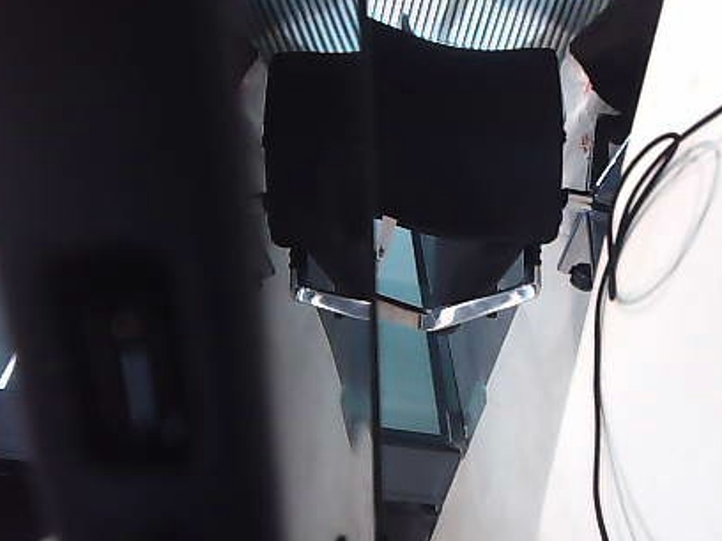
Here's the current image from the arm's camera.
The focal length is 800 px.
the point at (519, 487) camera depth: 2.158 m
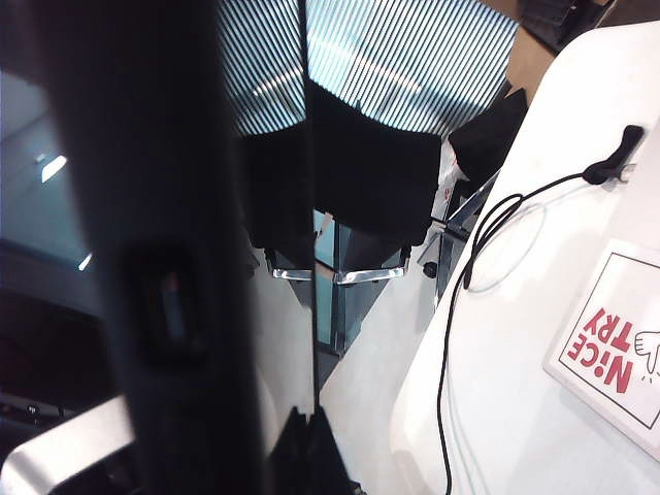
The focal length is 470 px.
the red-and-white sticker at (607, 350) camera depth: 0.272 m
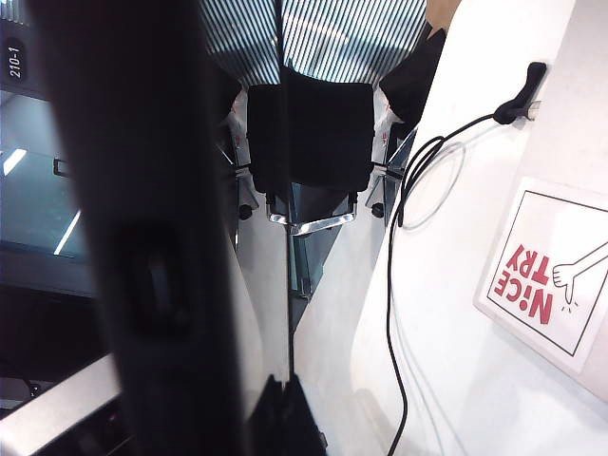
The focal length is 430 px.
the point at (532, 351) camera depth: 0.277 m
